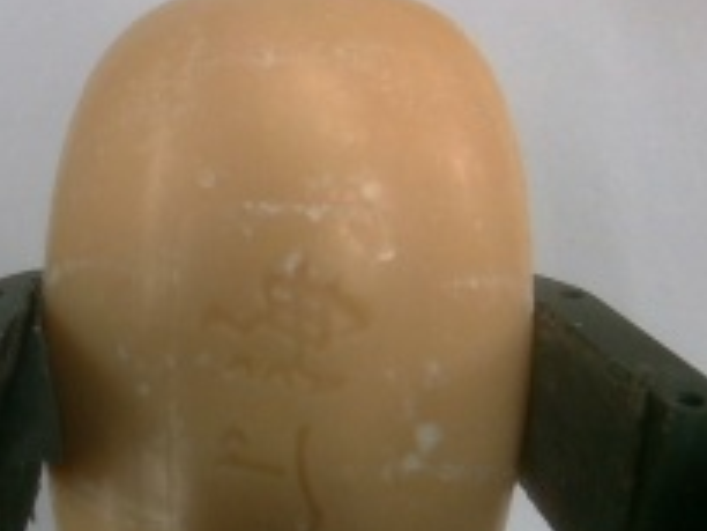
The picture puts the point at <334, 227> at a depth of 7.6 centimeters.
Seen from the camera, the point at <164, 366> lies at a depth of 7.7 centimeters.
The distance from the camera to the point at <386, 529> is 8.3 centimeters.
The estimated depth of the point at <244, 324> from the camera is 7.6 centimeters.
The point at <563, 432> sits 9.0 centimeters from the camera.
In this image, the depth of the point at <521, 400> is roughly 9.4 centimeters.
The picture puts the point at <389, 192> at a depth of 7.9 centimeters.
